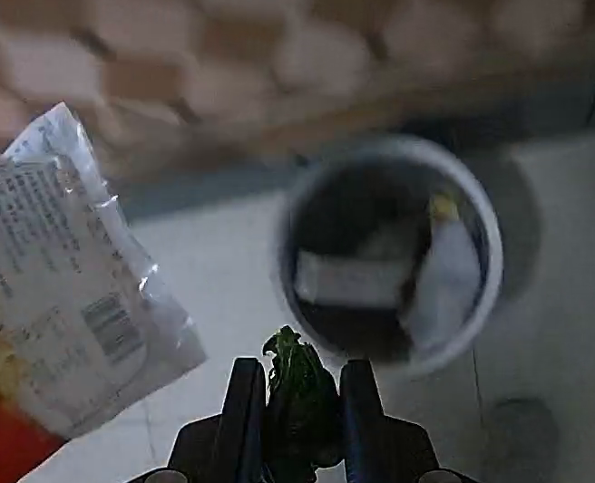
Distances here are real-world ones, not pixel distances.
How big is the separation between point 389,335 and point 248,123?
35.0 cm

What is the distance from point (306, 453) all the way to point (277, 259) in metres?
0.450

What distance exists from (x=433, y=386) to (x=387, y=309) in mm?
201

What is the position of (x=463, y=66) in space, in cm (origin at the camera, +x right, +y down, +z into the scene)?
(8.8, -9.3, 27.7)

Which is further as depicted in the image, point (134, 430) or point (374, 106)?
point (134, 430)

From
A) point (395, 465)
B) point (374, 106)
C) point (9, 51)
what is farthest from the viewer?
point (374, 106)

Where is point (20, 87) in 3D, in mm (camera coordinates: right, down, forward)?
(-136, -75, 242)

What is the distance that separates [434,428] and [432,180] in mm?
369

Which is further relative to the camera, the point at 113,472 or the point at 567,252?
the point at 113,472

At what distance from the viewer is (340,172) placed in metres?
0.558

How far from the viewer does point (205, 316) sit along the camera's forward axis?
0.885m

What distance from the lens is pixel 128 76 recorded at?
0.825 ft

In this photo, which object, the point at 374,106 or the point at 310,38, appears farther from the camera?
the point at 374,106

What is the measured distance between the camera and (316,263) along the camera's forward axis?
1.789 feet

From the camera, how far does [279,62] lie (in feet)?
0.848

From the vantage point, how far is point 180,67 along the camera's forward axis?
25.3cm

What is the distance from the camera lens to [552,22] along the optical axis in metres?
0.235

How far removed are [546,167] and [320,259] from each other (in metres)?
0.372

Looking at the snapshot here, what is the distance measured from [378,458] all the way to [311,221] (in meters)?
0.507

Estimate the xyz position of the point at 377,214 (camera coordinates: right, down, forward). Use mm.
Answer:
(96, -32, 664)

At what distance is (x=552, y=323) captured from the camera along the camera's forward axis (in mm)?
689

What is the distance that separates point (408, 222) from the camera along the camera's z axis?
67.5cm

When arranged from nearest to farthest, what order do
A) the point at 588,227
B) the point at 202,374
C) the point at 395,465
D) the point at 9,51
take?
1. the point at 395,465
2. the point at 9,51
3. the point at 588,227
4. the point at 202,374
